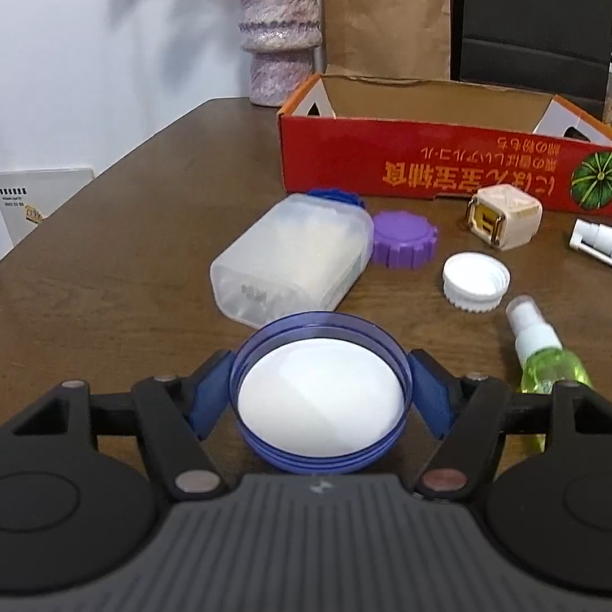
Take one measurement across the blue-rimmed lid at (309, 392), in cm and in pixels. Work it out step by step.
Actual span ≈ 6.0 cm
Edge pixels: (229, 392), (412, 392)
Span in pixels = 412 - 229 = 183 px
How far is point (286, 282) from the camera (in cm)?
20.8
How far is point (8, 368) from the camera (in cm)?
19.7
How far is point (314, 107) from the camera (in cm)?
45.6
